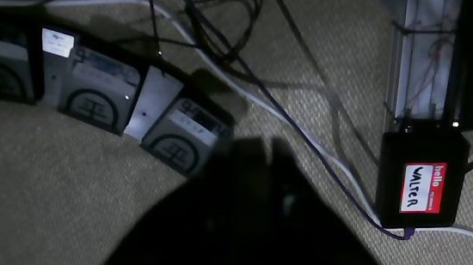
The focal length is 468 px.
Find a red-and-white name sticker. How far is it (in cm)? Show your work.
Pixel: (423, 189)
Endpoints: (402, 184), (444, 190)
Apparent size = sqrt((444 - 402)**2 + (190 - 184)**2) = 42 px
Actual size ~ 5.2 cm
Distance = focal length * actual size / apparent size = 468 * 5.2 / 42 = 57.9 cm
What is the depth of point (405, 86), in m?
0.549
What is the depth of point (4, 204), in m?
0.751
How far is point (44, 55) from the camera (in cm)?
59.3
